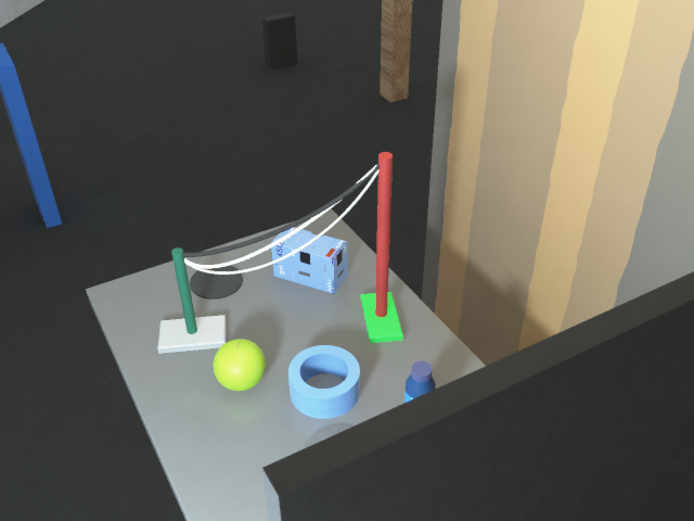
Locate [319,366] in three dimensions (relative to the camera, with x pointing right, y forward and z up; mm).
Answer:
(-45, 1203, -172)

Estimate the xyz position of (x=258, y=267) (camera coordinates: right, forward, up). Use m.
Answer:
(-0.144, 1.207, -0.012)

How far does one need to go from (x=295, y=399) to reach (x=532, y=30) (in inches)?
28.86

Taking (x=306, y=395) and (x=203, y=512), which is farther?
(x=306, y=395)

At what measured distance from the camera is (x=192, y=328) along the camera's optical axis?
1262 mm

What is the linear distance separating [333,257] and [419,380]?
33.6 cm

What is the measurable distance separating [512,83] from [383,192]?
0.39 metres

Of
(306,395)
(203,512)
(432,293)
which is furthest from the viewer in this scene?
(432,293)

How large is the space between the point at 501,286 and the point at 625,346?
1.12 m

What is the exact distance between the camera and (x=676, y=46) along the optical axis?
3.374 feet

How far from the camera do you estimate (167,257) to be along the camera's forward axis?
2.60 m

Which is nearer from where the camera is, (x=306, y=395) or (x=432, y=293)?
(x=306, y=395)

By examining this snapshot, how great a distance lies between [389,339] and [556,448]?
29.80 inches

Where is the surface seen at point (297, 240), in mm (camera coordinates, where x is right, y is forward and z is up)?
(-91, 1368, 37)

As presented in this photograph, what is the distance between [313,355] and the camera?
1.18 m

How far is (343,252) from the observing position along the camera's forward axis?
135.7 cm

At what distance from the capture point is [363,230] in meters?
2.71

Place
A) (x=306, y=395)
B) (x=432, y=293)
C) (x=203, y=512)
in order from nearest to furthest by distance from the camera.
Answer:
(x=203, y=512) → (x=306, y=395) → (x=432, y=293)

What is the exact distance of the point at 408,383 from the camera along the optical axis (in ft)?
3.58

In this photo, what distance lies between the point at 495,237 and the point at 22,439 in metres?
1.36

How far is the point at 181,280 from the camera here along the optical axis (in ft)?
3.92

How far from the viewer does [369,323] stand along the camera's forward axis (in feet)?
4.22
